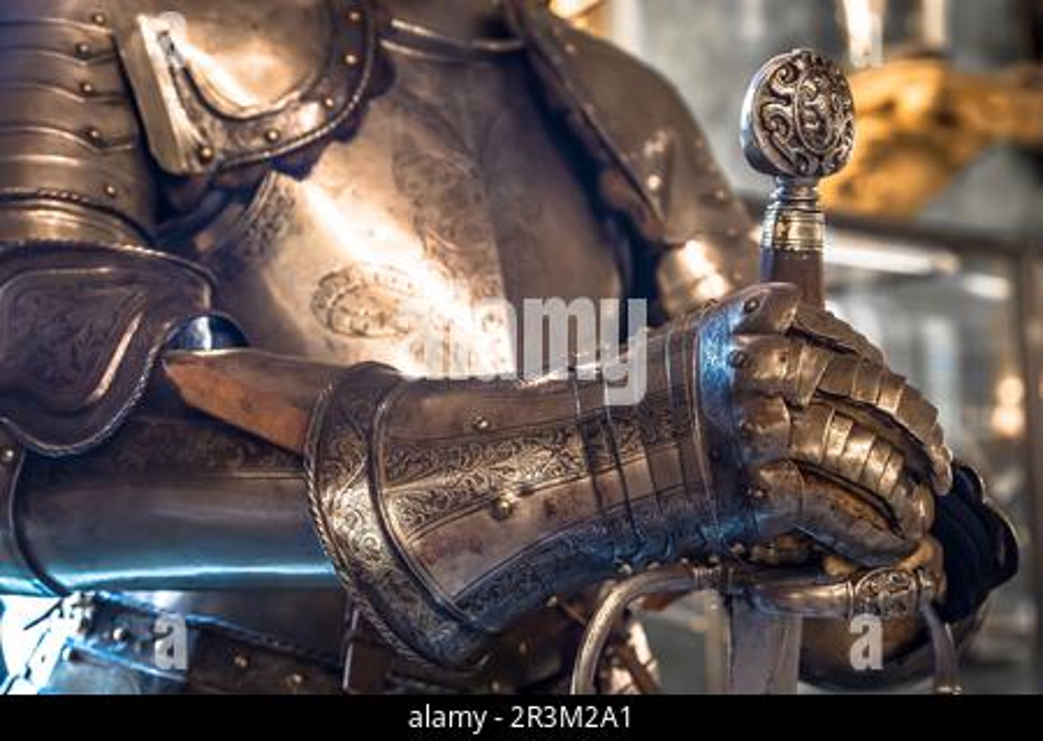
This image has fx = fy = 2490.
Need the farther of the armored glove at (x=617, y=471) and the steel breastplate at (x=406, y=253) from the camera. The steel breastplate.
